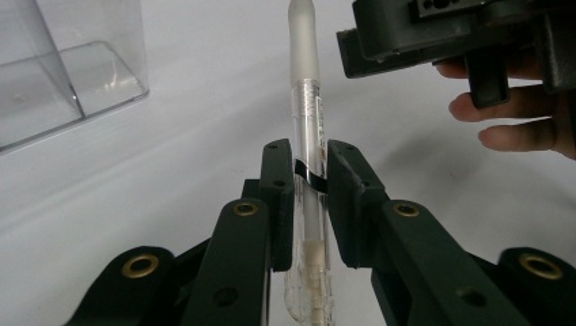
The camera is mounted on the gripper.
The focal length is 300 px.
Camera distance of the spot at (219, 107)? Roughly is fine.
21 centimetres
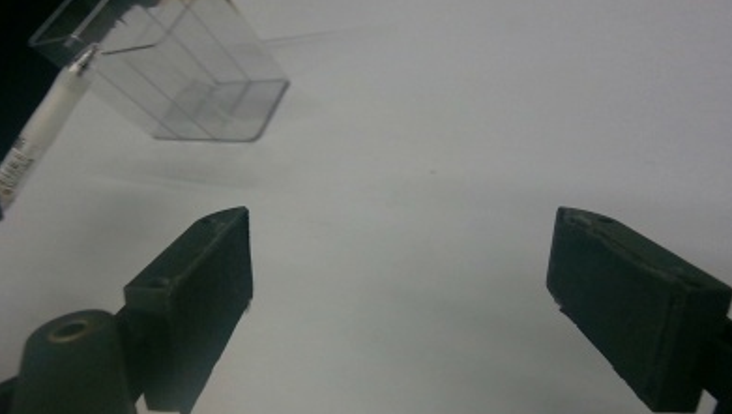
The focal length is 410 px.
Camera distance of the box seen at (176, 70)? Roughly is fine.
23 centimetres
